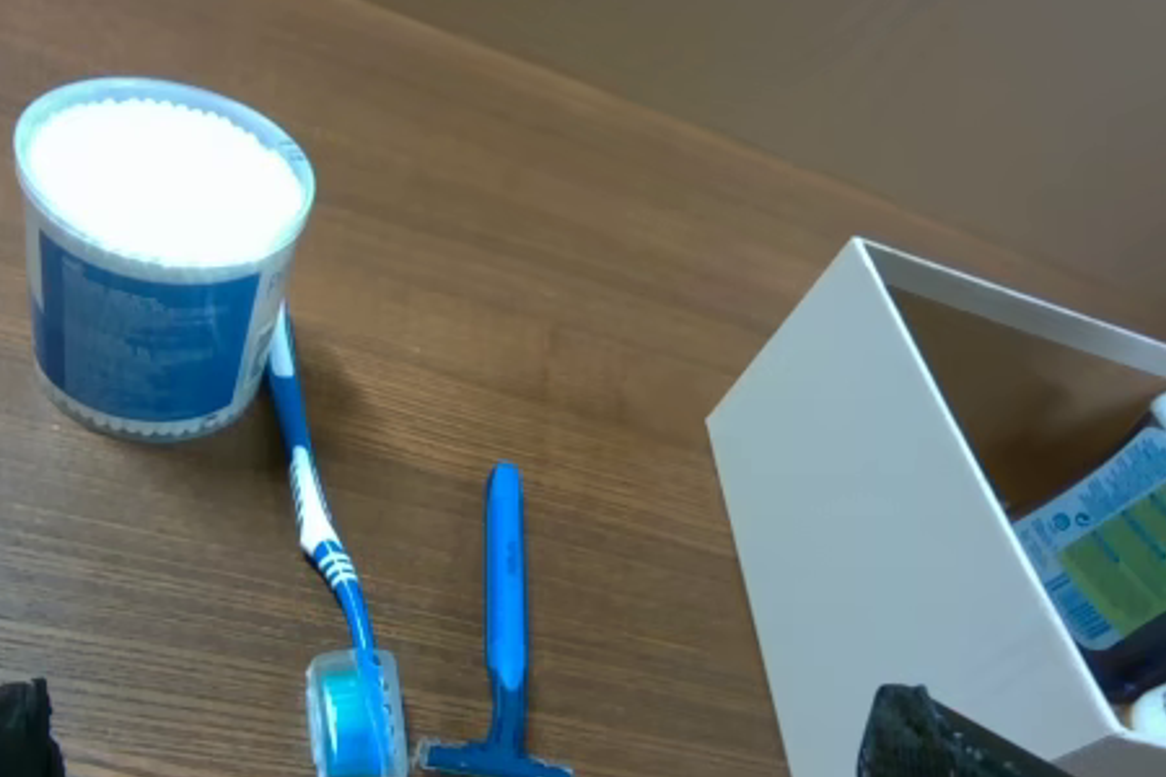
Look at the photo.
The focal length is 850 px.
What size is the white-lidded blue jar at column 164, row 180 along its longest edge? In cm, please.
10.8 cm
How far would I have to move to get from the blue toothbrush at column 353, row 698 to the white-lidded blue jar at column 164, row 180 in a straight line? In cm, please.
15.1 cm
Set the gripper width for the white-lidded blue jar at column 164, row 180: how wide is it? In cm, please.
6.9 cm
I want to know how far the blue razor at column 493, row 762 is from the camera. In cm, please.
22.9 cm
